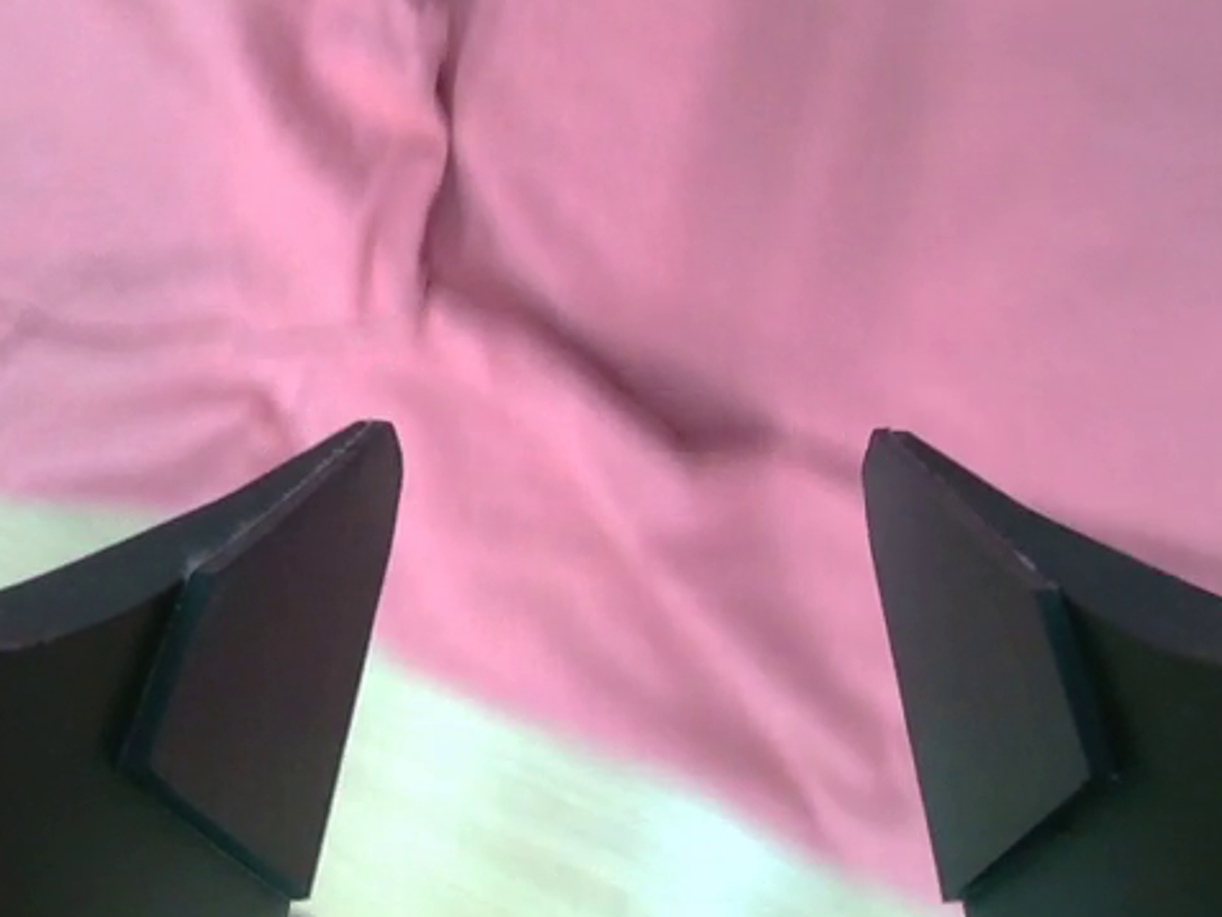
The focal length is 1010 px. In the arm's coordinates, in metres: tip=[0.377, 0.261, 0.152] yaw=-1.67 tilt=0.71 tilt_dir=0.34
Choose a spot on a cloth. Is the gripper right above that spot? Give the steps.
Cloth: at (807, 83)
Where the gripper would land: (802, 284)
Gap right in the picture ≈ -0.001 m
Gap up in the picture ≈ 0.053 m
Picture right, in the arm's axes = (cos(yaw), sin(yaw)) = (cos(-1.67), sin(-1.67)) = (-0.099, -0.995)
Picture up, in the arm's axes = (-sin(yaw), cos(yaw)) = (0.995, -0.099)
Move = gap right × picture right + gap up × picture up = -0.001 × (-0.099, -0.995) + 0.053 × (0.995, -0.099) = (0.053, -0.004) m
Target = tip + move = (0.377, 0.261) + (0.053, -0.004) = (0.430, 0.257) m
Distance to move = √(0.053² + (-0.004)²) = 0.053 m
Lined up (within 0.02 m)? 0.053 ≥ 0.02, so no
